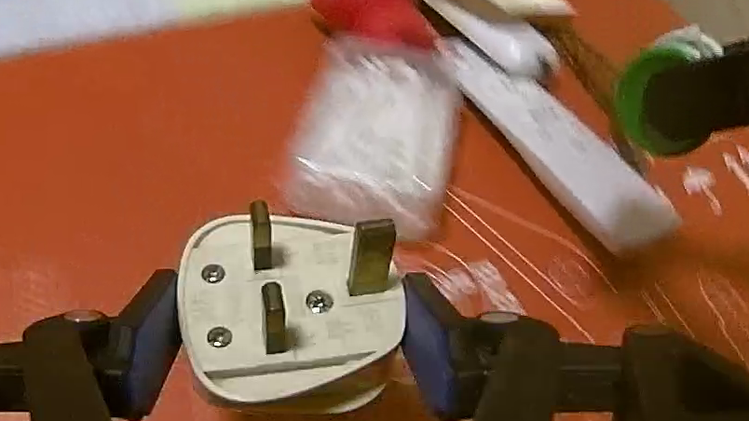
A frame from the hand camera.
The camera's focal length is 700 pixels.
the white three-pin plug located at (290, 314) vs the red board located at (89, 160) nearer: the white three-pin plug
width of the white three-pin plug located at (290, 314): 4.6 centimetres
